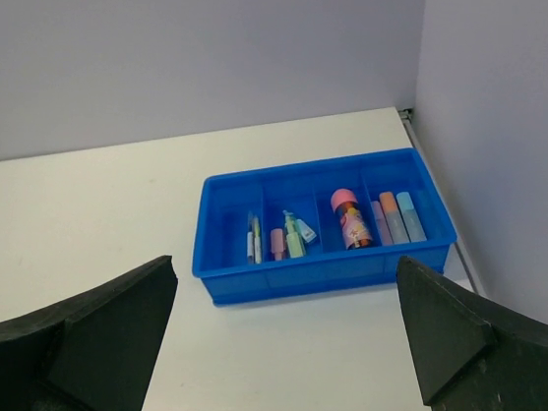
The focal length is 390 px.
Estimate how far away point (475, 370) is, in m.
0.082
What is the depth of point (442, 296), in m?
0.101
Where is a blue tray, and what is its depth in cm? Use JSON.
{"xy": [301, 189], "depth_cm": 64.9}
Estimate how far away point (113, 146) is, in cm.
86.2
